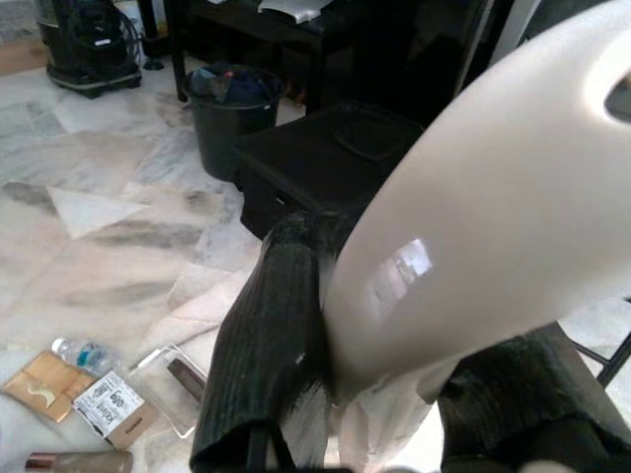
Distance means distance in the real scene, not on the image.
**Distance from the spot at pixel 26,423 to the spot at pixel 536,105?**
92.6cm

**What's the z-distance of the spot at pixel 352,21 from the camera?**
107.0cm

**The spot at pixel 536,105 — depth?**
6.0cm

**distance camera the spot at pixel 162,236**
106.3cm

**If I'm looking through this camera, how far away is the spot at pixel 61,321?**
86.5cm

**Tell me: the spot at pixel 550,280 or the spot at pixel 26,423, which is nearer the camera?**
the spot at pixel 550,280

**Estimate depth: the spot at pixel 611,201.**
5.6cm

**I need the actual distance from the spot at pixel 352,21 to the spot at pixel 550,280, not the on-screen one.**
116.6cm

